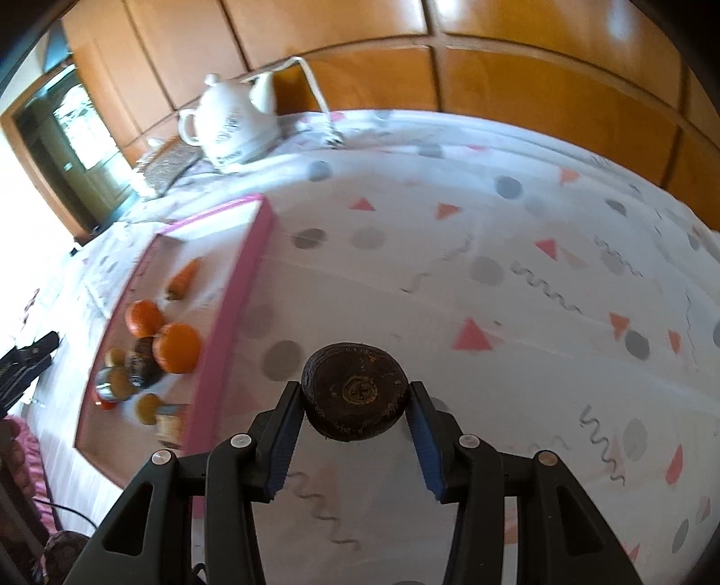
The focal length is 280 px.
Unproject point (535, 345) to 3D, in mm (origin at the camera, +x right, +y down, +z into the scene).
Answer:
(124, 21, 159)

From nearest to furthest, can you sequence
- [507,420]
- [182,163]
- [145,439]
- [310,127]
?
[507,420] < [145,439] < [310,127] < [182,163]

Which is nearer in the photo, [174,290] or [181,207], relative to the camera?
[174,290]

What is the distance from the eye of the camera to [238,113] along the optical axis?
13.37 inches

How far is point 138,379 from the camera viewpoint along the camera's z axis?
0.181m

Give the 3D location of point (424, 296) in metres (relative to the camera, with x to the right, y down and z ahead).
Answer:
(0.051, -0.013, 0.196)

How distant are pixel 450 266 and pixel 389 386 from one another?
0.134 m

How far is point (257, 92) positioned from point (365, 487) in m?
0.537

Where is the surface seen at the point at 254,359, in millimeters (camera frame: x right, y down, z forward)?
(-73, 33, 192)

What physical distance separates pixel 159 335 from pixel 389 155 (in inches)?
11.63

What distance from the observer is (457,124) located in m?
0.310

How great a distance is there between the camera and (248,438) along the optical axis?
0.247ft

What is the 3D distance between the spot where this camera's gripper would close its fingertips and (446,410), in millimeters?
61

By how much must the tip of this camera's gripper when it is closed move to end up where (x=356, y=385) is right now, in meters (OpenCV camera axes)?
(0.000, -0.008, -0.021)

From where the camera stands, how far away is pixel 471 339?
172mm

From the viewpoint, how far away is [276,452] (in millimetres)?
74

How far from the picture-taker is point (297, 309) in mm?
208

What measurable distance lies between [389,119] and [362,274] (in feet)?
1.028

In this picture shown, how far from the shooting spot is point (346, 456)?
145mm

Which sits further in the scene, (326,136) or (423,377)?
(326,136)

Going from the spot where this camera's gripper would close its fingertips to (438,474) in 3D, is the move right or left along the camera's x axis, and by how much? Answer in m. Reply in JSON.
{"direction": "right", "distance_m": 0.023}

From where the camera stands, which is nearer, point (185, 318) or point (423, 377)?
point (423, 377)

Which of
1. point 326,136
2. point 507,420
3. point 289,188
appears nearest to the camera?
point 507,420

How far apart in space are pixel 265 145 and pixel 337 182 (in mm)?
235

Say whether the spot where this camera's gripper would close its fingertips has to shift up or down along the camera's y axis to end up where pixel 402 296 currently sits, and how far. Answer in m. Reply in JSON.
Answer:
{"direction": "up", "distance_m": 0.049}

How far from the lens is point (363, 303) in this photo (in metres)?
0.202
